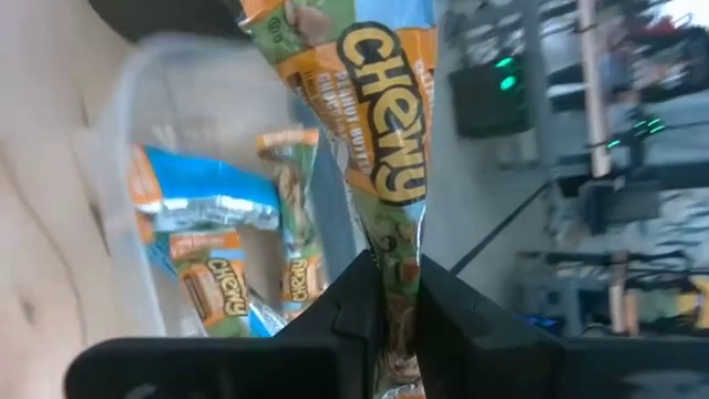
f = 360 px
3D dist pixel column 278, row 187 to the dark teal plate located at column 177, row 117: Dark teal plate not found
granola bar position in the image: column 383, row 111
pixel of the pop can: No pop can in this image
